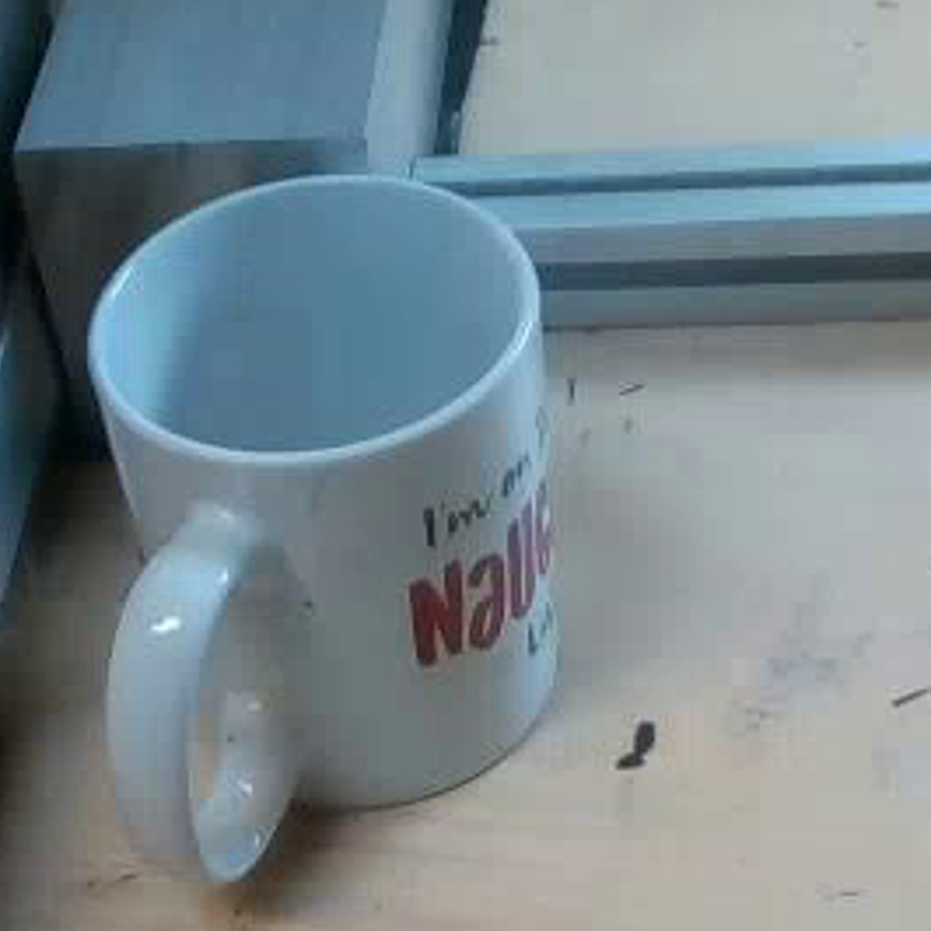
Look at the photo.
(1) the white mug, width
(Unit: cm) Digits only.
Solution: 7.7
(2) Before I go further, how long is the white mug? (Unit: cm) Digits only.
Solution: 12.1
(3) From the camera, how far is the white mug? (Unit: cm) Digits only.
Solution: 42.7
